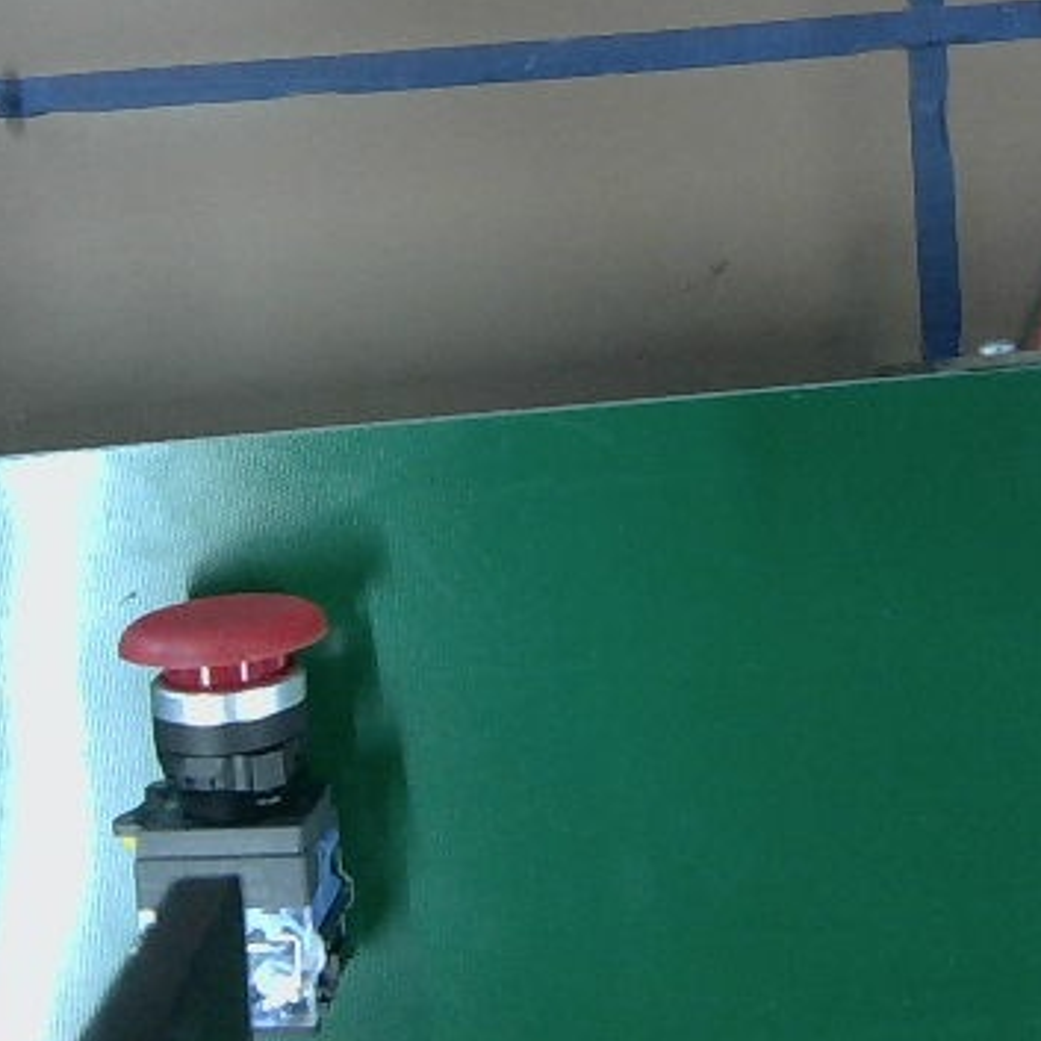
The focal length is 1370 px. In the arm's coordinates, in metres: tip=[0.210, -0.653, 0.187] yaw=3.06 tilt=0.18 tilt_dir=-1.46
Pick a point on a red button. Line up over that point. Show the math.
Red button: at (222, 788)
Going straight down, the gripper lands at: (636, 727)
Offset right in the picture ≈ -0.081 m
Offset up in the picture ≈ -0.008 m
Picture right, in the arm's axes = (cos(yaw), sin(yaw)) = (cos(3.06), sin(3.06)) = (-0.997, 0.082)
Picture up, in the arm's axes = (-sin(yaw), cos(yaw)) = (-0.082, -0.997)
Move = offset right × picture right + offset up × picture up = -0.081 × (-0.997, 0.082) + (-0.008) × (-0.082, -0.997) = (0.081, 0.001) m
New position = tip + move = (0.210, -0.653) + (0.081, 0.001) = (0.291, -0.652) m
Distance to move = √(0.081² + 0.001²) = 0.081 m
Lined up already (within 0.02 m)? 0.081 ≥ 0.02, so no
